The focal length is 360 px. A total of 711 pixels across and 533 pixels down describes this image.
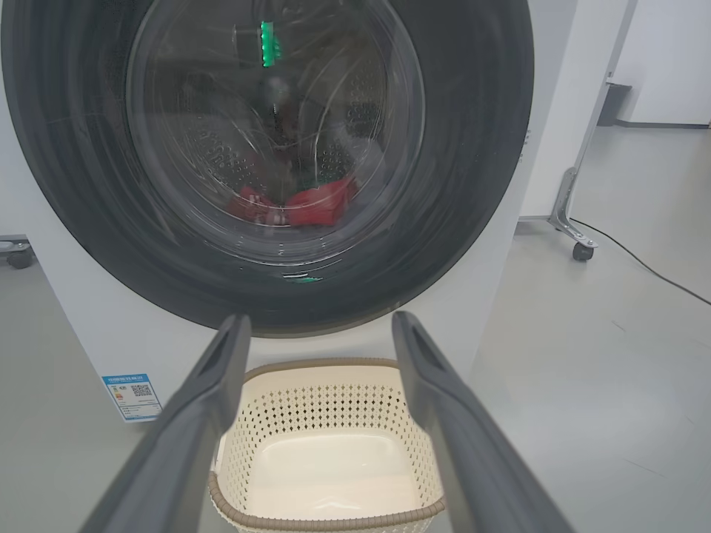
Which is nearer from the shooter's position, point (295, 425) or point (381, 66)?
point (381, 66)

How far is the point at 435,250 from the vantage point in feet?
1.368

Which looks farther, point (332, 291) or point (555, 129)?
point (555, 129)

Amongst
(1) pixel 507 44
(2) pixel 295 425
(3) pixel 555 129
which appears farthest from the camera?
(3) pixel 555 129

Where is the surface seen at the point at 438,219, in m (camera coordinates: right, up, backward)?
(0.089, 0.050, -0.406)

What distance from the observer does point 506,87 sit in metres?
0.347

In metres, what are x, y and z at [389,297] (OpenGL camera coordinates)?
(0.040, -0.037, -0.433)

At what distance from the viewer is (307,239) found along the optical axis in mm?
439

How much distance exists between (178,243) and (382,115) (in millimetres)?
266

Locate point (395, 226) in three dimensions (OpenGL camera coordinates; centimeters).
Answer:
(4.5, 4.5, -41.4)

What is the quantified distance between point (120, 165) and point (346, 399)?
1.400ft

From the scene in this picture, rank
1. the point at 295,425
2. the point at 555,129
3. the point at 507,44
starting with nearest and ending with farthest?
1. the point at 507,44
2. the point at 295,425
3. the point at 555,129

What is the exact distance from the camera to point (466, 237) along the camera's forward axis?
40.8 cm

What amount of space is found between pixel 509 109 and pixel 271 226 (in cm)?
27.4

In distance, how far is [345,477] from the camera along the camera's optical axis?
19.31 inches

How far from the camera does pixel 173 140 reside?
1.246 ft

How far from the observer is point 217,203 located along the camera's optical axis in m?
0.408

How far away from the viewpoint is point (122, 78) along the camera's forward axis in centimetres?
32.7

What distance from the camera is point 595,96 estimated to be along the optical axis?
1026 millimetres

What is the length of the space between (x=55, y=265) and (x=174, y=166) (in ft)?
0.617

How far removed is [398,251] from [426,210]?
0.177 feet

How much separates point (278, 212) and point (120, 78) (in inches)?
8.14
